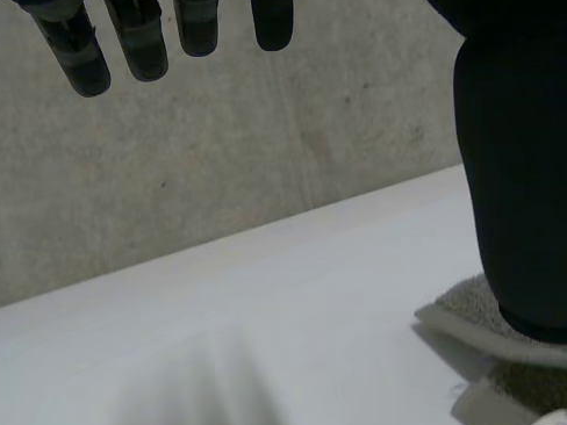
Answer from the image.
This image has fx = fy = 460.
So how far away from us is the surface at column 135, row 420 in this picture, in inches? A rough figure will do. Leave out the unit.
11
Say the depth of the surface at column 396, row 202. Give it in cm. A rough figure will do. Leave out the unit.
64
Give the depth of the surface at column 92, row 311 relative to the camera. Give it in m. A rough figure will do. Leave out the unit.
0.50
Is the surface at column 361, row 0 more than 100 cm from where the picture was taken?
no
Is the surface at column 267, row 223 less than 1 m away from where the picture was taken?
yes
